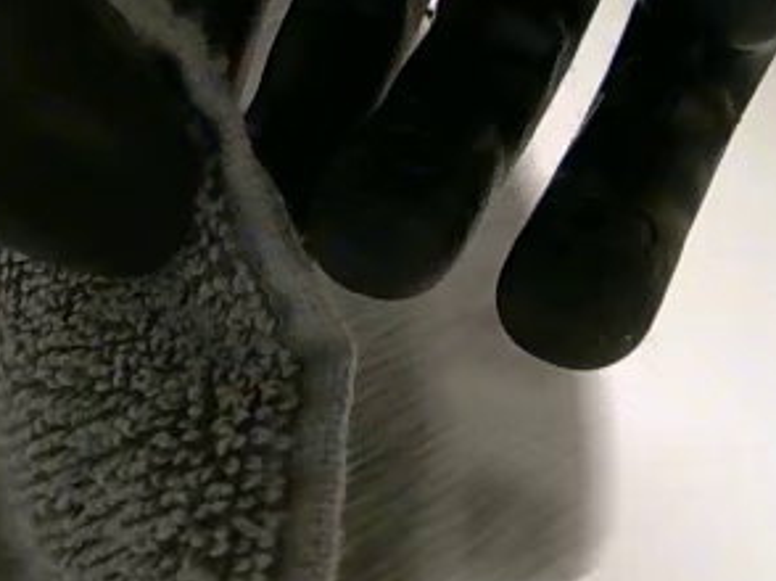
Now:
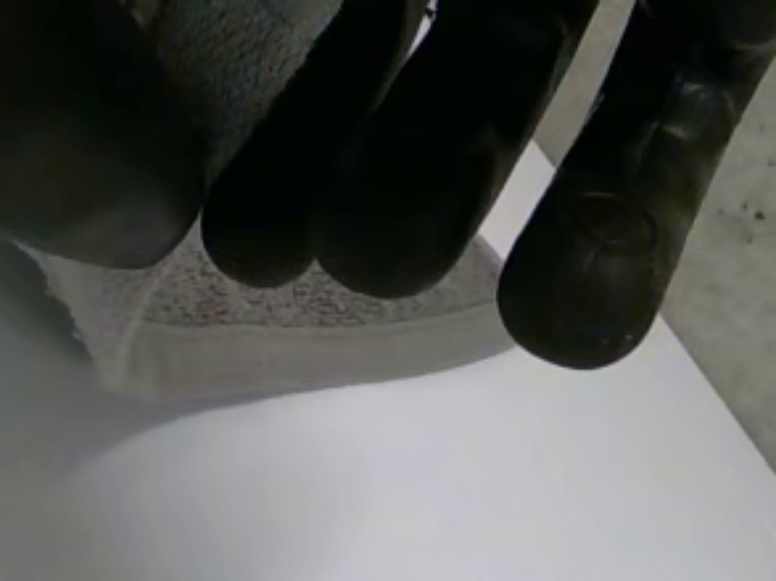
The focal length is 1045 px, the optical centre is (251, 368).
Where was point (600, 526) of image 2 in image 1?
out of view
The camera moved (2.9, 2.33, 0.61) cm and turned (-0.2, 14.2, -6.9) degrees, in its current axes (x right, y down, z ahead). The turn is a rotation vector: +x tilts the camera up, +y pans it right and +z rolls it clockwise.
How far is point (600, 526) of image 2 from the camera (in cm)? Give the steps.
Match in image 1: out of view, so can't triangulate
Estimated depth: about 39.3 cm
